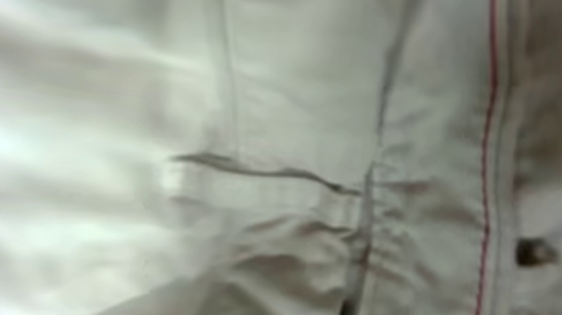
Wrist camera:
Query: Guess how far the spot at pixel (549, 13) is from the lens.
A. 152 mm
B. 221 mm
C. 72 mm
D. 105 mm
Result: A.
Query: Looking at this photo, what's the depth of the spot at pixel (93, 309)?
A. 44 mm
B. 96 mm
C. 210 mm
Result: C.
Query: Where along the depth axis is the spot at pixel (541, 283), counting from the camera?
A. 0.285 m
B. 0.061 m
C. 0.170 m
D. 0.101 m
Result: C.
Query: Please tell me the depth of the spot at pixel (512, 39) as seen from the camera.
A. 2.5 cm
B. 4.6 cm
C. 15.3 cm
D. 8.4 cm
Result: C.
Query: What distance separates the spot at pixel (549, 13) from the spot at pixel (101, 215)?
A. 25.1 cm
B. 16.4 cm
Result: B.
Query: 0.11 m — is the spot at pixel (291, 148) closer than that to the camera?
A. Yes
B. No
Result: B.
